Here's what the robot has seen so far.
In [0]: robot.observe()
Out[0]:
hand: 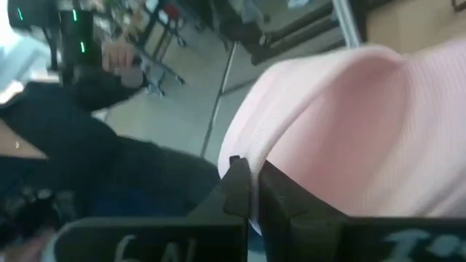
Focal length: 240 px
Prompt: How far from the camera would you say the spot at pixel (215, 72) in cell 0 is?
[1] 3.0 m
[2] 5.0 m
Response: [1] 3.0 m

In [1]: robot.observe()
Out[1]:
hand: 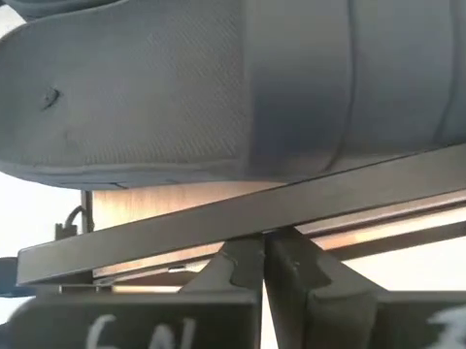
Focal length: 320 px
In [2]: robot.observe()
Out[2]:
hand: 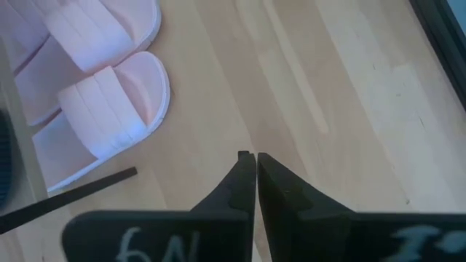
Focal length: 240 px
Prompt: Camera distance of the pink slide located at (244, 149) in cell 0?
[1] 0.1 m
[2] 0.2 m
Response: [1] 0.1 m

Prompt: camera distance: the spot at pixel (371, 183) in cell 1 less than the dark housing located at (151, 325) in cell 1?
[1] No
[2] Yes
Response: [1] No

